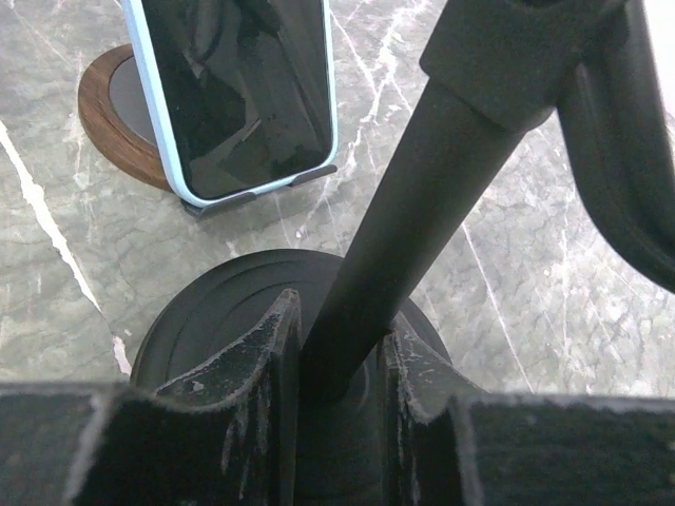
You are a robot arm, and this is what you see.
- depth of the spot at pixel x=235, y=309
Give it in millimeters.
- I'd estimate 166mm.
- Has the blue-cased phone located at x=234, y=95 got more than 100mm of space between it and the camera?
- yes
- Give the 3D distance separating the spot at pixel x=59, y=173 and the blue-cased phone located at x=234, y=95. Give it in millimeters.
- It's about 71mm.
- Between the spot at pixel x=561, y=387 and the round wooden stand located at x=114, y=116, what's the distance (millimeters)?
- 231mm or so.
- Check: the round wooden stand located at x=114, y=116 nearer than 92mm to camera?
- no
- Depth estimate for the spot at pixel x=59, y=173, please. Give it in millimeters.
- 173mm or so.
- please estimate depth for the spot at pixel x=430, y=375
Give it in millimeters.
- Maybe 84mm.
